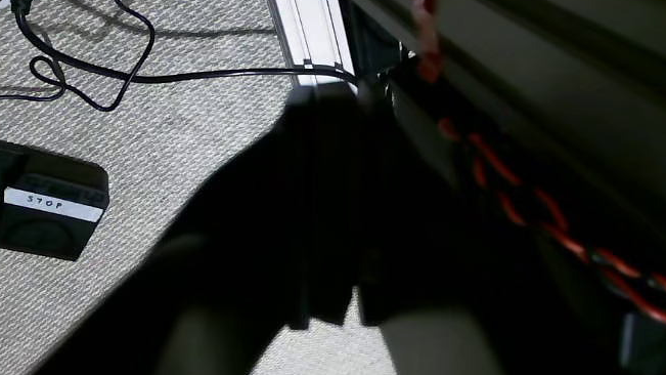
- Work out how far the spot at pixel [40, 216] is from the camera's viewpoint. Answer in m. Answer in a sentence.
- The depth of the spot at pixel [40, 216] is 0.553 m.
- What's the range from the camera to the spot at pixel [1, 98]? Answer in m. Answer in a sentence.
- The spot at pixel [1, 98] appears at a camera distance of 0.505 m.
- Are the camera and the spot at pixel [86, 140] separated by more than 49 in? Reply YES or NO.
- NO
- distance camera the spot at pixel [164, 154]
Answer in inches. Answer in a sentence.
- The camera is separated from the spot at pixel [164, 154] by 23.4 in.
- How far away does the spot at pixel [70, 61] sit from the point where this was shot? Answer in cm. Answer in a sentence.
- From the viewpoint of this photo, the spot at pixel [70, 61] is 49.9 cm away.
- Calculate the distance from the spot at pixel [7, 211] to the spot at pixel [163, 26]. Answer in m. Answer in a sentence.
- The vector from the spot at pixel [7, 211] to the spot at pixel [163, 26] has a length of 0.235 m.
